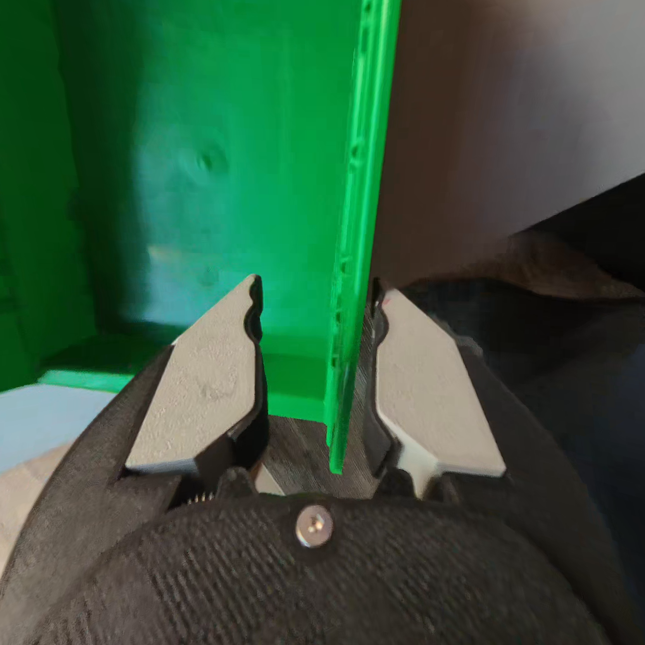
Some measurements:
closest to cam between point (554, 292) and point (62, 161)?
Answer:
point (62, 161)
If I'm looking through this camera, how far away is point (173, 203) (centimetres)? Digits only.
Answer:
20.8
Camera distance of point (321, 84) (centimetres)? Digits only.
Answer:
17.6
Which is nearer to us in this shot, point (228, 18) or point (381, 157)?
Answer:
point (381, 157)
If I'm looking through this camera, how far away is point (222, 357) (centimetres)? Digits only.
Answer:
8.8
